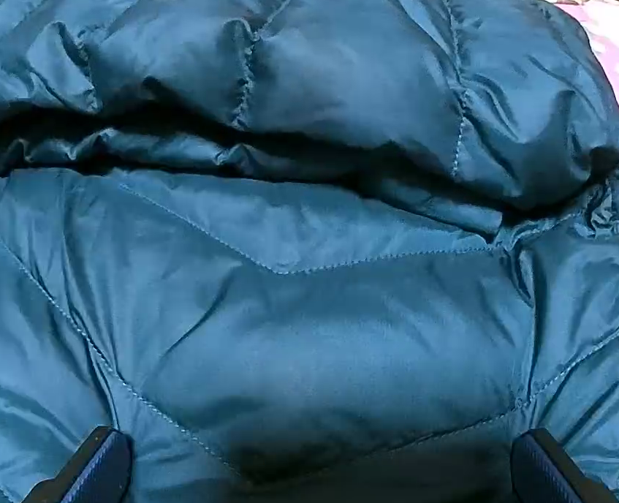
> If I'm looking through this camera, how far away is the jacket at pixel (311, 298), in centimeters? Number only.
11.2
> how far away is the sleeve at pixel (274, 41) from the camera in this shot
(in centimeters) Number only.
12.1
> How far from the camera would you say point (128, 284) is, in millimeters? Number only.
113
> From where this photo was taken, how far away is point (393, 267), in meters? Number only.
0.123
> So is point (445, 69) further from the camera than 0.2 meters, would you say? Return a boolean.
False
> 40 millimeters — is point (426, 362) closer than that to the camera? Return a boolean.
False
